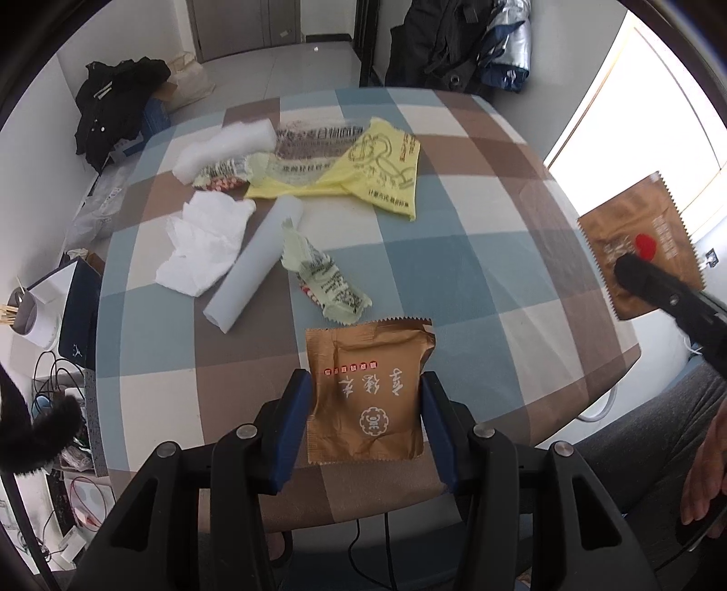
Operator: the depth at the point at (296, 227)?
Robot: 18.1 centimetres
Operator: what is distance between the point at (296, 227) and the point at (271, 403)
Robot: 12.5 centimetres
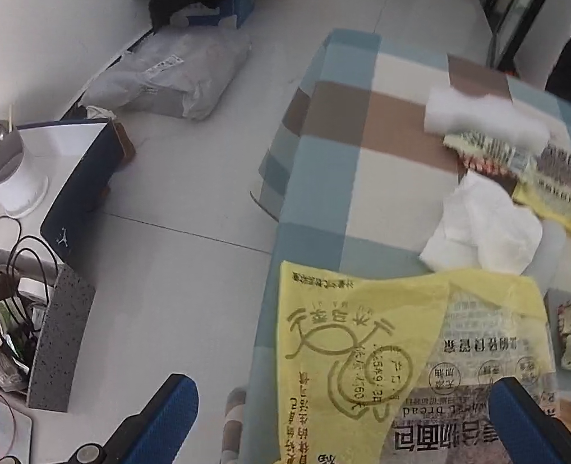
Operator: the depth at the point at (312, 228)?
Robot: 17.6 centimetres
Operator: what is distance between the point at (556, 306) and the point at (312, 228)
Robot: 15.3 centimetres
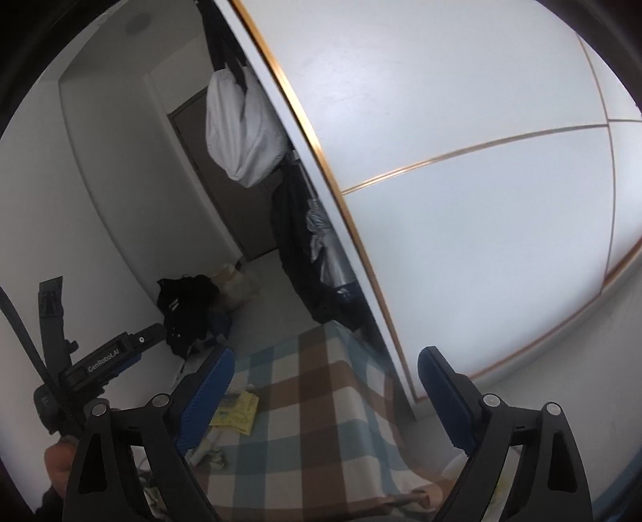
Operator: the depth at the point at (456, 292)?
Robot: 41.2 centimetres
Operator: what is distance between the point at (293, 479) and the point at (278, 330)
Robot: 115.9 centimetres
